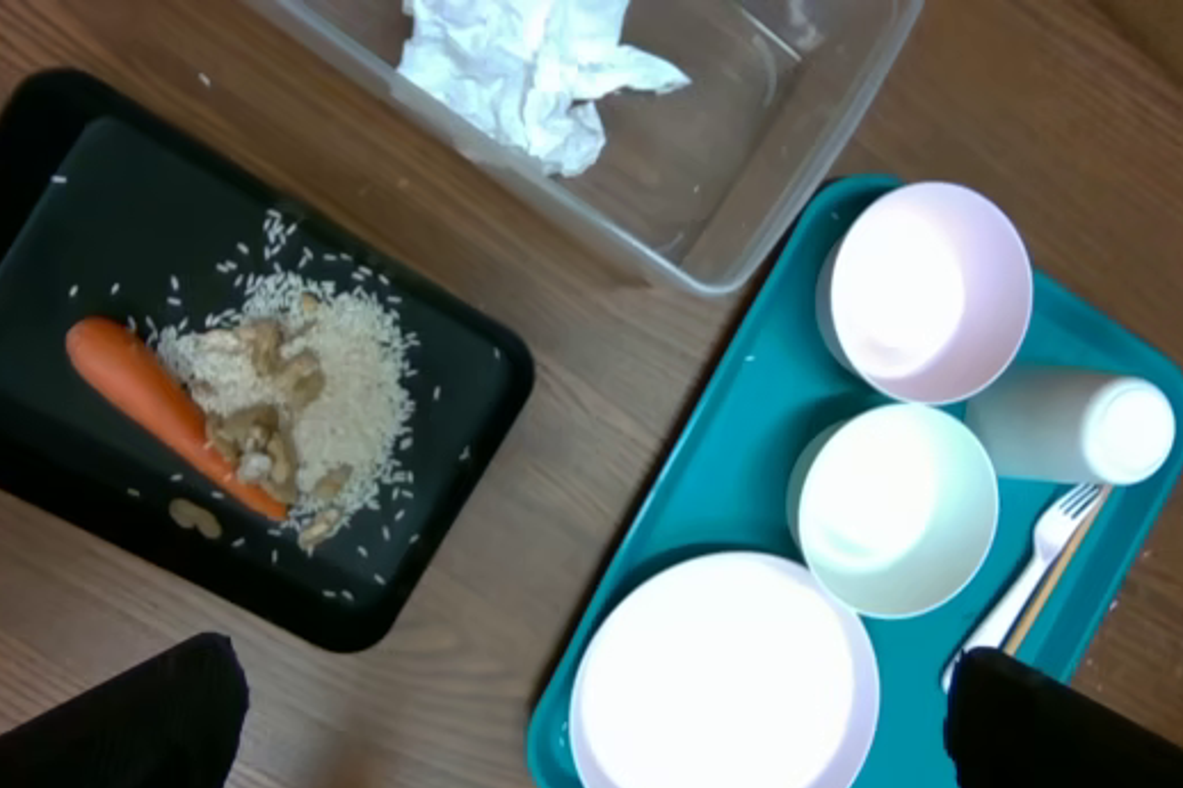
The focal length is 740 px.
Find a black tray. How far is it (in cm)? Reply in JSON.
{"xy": [151, 208], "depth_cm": 37.4}
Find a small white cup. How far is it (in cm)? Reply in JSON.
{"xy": [923, 300], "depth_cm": 43.8}
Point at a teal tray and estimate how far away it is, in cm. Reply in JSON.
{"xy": [782, 391], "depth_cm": 44.1}
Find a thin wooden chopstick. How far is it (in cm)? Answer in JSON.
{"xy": [1081, 535], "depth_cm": 47.7}
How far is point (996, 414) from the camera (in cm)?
43.6
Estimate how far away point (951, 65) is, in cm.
44.6
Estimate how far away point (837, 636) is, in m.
0.444
